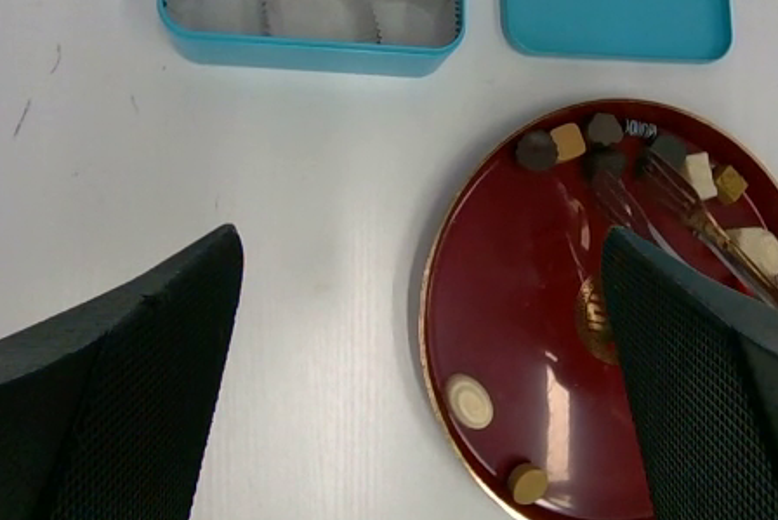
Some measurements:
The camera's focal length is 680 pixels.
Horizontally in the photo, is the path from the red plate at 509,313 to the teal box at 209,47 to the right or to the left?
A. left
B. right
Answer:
A
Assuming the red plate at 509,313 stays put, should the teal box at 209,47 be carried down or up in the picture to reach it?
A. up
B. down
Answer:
B
